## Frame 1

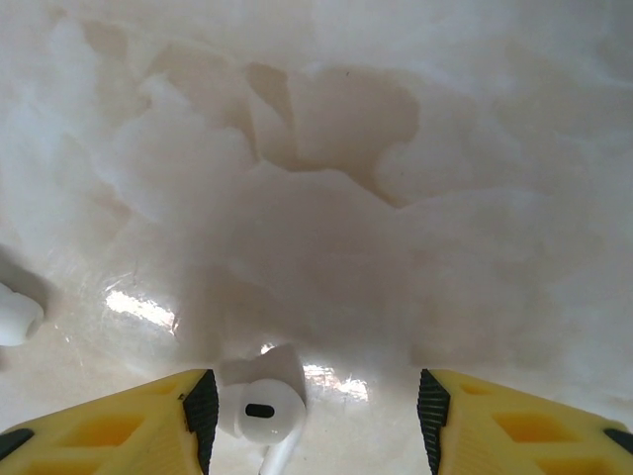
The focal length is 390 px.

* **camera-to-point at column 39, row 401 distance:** 106 millimetres
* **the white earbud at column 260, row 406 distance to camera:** 94 millimetres
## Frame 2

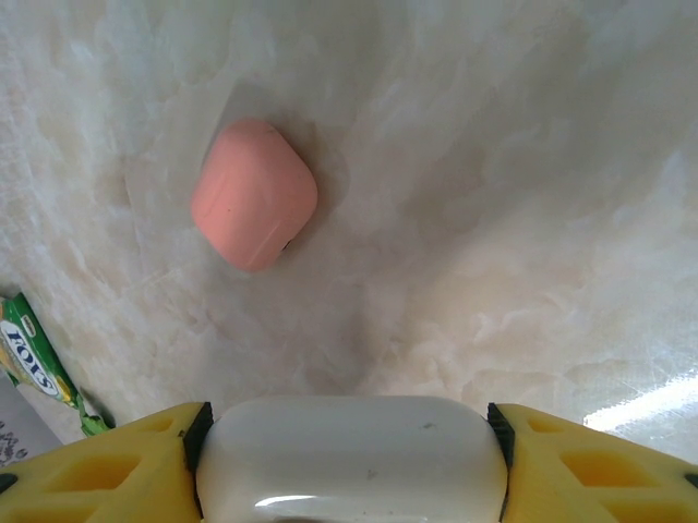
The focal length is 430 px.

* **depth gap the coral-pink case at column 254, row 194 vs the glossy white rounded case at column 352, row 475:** 77 millimetres
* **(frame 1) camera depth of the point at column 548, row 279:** 96 millimetres
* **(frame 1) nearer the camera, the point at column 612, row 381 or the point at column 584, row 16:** the point at column 584, row 16
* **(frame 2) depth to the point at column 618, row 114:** 100 millimetres
